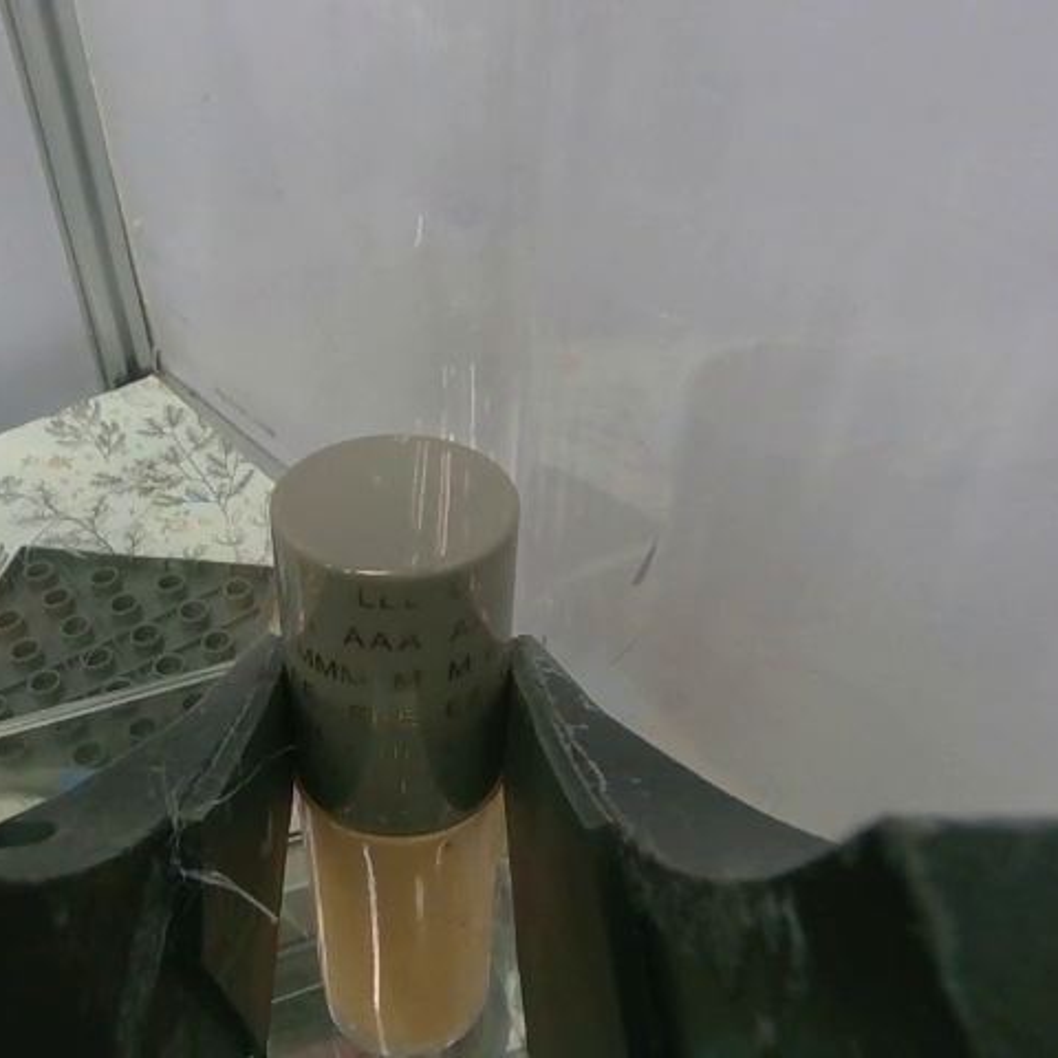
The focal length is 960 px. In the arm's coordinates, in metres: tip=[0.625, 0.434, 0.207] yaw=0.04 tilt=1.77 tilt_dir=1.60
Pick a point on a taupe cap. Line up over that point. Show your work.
Taupe cap: pixel (397, 505)
Where the gripper would land: (398, 657)
Offset right in the picture ~ 0.001 m
Offset up in the picture ~ -0.013 m, after correcting for the viewing angle (in raw pixels, the point is above the landing spot)
Picture right, in the arm's axes = (cos(yaw), sin(yaw)) = (cos(0.04), sin(0.04)) = (0.999, 0.040)
Picture up, in the arm's axes = (-sin(yaw), cos(yaw)) = (-0.040, 0.999)
Move = offset right * picture right + offset up * picture up = 0.001 * (0.999, 0.040) + (-0.013) * (-0.040, 0.999) = (0.002, -0.013) m
New position = tip + move = (0.625, 0.434) + (0.002, -0.013) = (0.627, 0.421) m
Distance to move = sqrt(0.002**2 + (-0.013)**2) = 0.013 m
Already lined up (within 0.02 m)? 0.013 < 0.02, so yes
